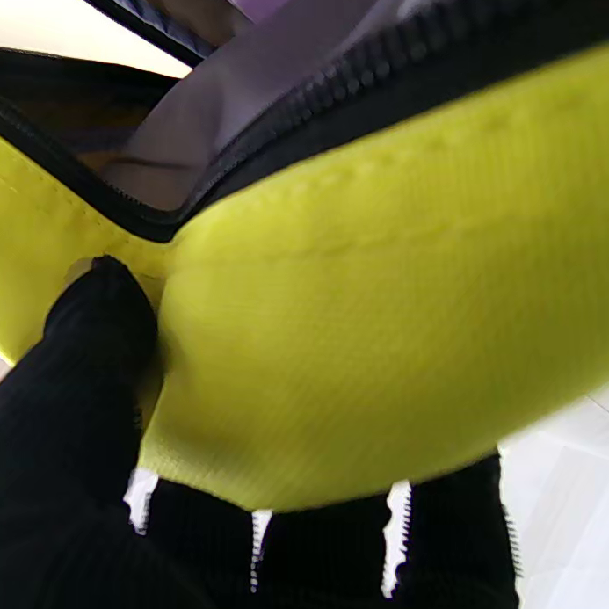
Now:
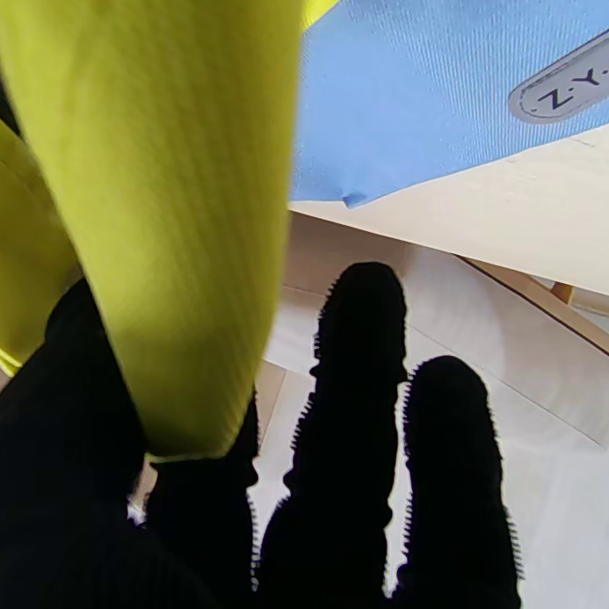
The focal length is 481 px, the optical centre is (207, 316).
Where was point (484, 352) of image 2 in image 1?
hidden
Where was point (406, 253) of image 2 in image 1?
hidden
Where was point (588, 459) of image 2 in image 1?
out of view
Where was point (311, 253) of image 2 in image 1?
hidden
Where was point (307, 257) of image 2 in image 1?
hidden
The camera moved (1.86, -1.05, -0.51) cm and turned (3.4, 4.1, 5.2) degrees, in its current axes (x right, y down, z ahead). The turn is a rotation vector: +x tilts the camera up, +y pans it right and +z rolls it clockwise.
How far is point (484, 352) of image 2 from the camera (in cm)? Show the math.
Match in image 1: hidden, so can't triangulate
Estimated depth ~ 53.5 cm
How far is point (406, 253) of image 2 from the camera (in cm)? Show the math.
Match in image 1: hidden, so can't triangulate
Estimated depth ~ 55.7 cm
